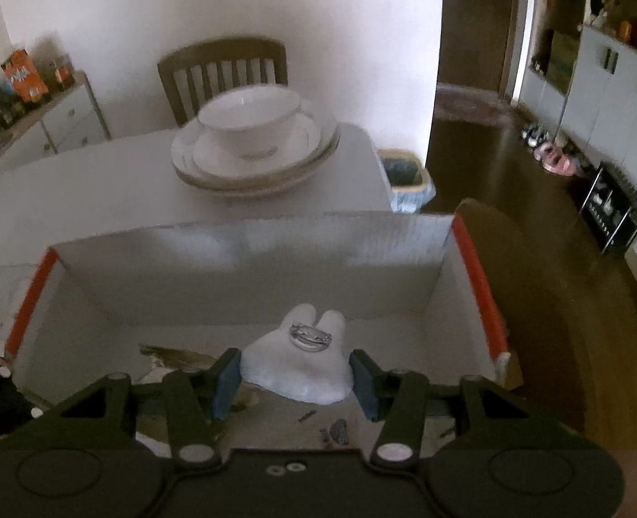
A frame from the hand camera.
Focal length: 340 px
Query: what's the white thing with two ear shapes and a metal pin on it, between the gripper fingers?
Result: It looks like a small white rabbit-shaped plush or badge with a safety-pin style clasp on its back.
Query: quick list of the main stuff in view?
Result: gripper, white rabbit-shaped item, open box, table, stacked bowl and plates, chair, lined bin, cabinets, shoes
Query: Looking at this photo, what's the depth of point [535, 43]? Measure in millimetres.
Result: Point [535, 43] appears at a camera distance of 1590 mm.
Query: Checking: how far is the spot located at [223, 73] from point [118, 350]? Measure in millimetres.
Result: Between the spot located at [223, 73] and point [118, 350], the distance is 918 mm.
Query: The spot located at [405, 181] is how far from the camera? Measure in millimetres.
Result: Seen from the camera, the spot located at [405, 181] lies at a depth of 1079 mm.
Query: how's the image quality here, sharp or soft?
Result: It's a bit soft and grainy, with muted colours and a dim hallway on the right.
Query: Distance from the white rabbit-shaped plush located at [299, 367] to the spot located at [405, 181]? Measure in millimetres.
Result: Measured point to point, the spot located at [405, 181] and the white rabbit-shaped plush located at [299, 367] are 1049 mm apart.
